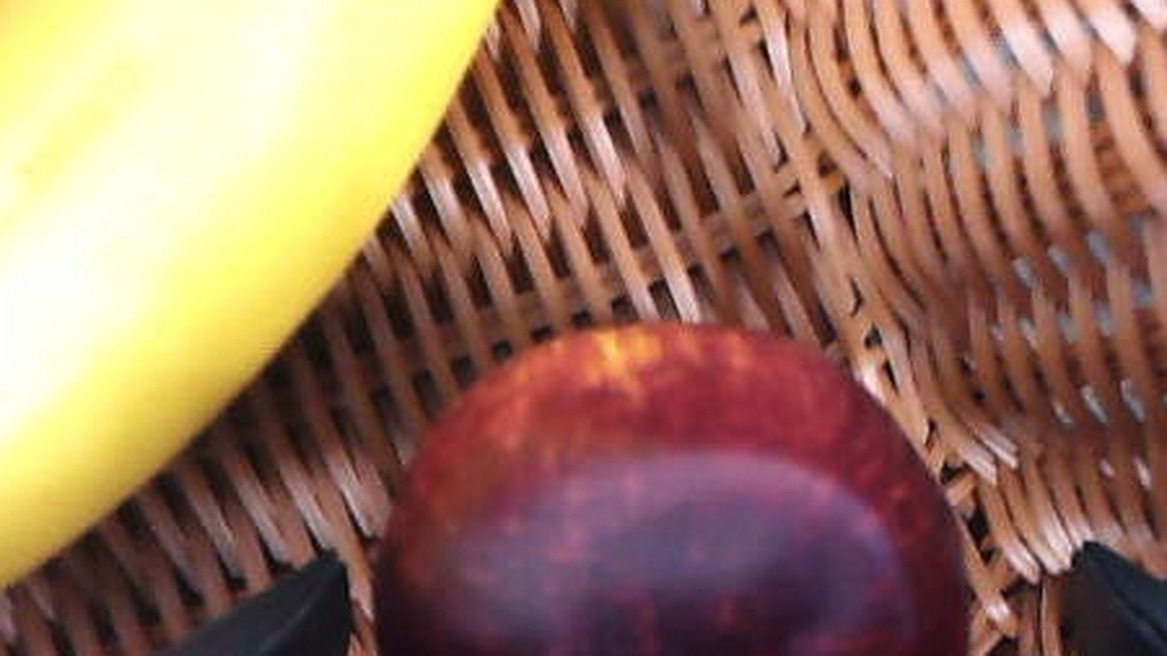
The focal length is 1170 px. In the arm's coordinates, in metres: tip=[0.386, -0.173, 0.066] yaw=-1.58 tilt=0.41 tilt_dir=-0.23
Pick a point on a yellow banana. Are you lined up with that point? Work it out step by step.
Yellow banana: at (180, 143)
Where the gripper would land: (724, 582)
Error right in the picture ≈ -0.048 m
Error up in the picture ≈ 0.043 m
Picture right, in the arm's axes = (cos(yaw), sin(yaw)) = (cos(-1.58), sin(-1.58)) = (-0.009, -1.000)
Picture up, in the arm's axes = (-sin(yaw), cos(yaw)) = (1.000, -0.009)
Move = error right × picture right + error up × picture up = -0.048 × (-0.009, -1.000) + 0.043 × (1.000, -0.009) = (0.043, 0.048) m
New position = tip + move = (0.386, -0.173) + (0.043, 0.048) = (0.429, -0.125) m
Length of the move = √(0.043² + 0.048²) = 0.064 m
Lined up (within 0.02 m)? 0.064 ≥ 0.02, so no
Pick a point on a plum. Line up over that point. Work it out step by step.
Plum: at (675, 623)
Where the gripper would land: (724, 582)
Error right in the picture ≈ -0.007 m
Error up in the picture ≈ 0.003 m
Picture right, in the arm's axes = (cos(yaw), sin(yaw)) = (cos(-1.58), sin(-1.58)) = (-0.009, -1.000)
Picture up, in the arm's axes = (-sin(yaw), cos(yaw)) = (1.000, -0.009)
Move = error right × picture right + error up × picture up = -0.007 × (-0.009, -1.000) + 0.003 × (1.000, -0.009) = (0.003, 0.007) m
New position = tip + move = (0.386, -0.173) + (0.003, 0.007) = (0.389, -0.166) m
Length of the move = √(0.003² + 0.007²) = 0.008 m
Lined up before the move (within 0.02 m)? 0.008 < 0.02, so yes
